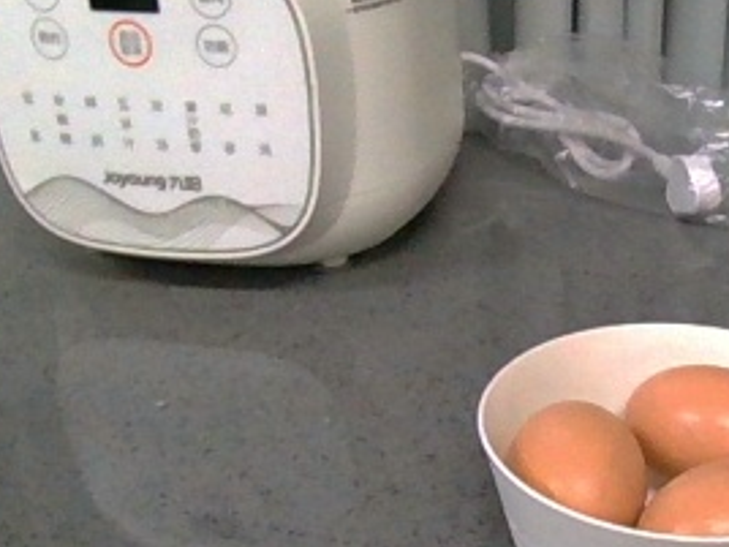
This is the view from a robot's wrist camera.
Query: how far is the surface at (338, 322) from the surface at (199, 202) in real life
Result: 7.7 cm
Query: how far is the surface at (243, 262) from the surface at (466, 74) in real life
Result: 26.2 cm
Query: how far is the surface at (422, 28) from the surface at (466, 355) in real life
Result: 15.5 cm
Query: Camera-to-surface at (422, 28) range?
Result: 50.4 cm
